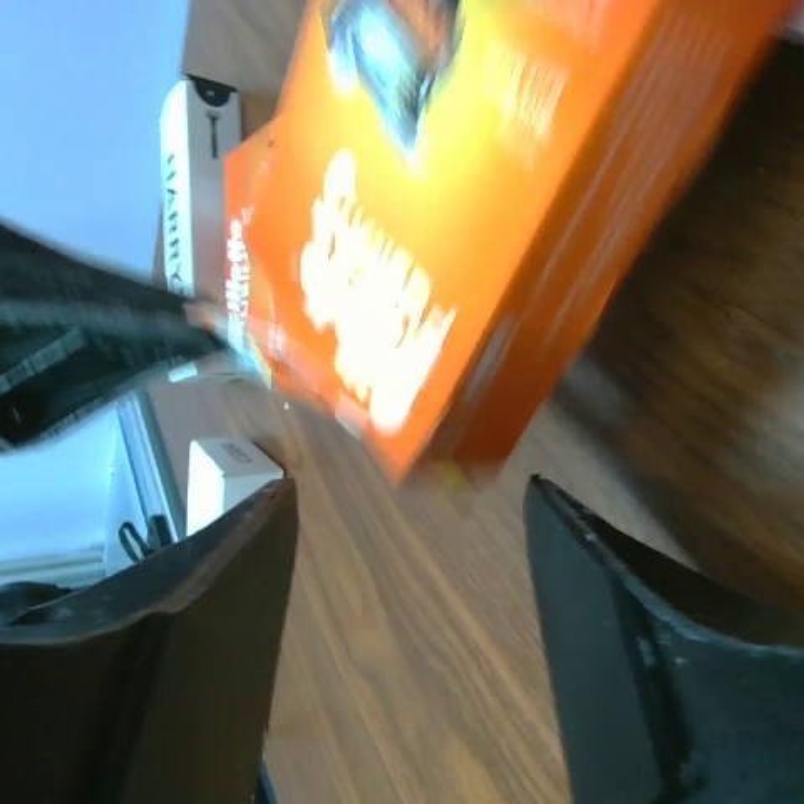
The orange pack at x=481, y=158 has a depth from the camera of 11 cm.
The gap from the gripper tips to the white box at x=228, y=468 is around 21 cm.
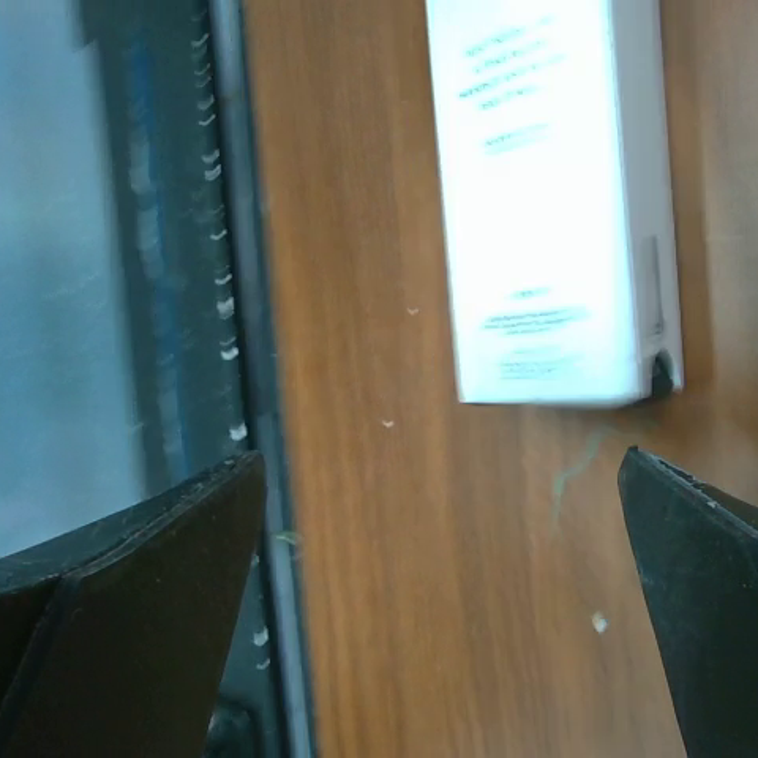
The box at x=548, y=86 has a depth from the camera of 16 cm.
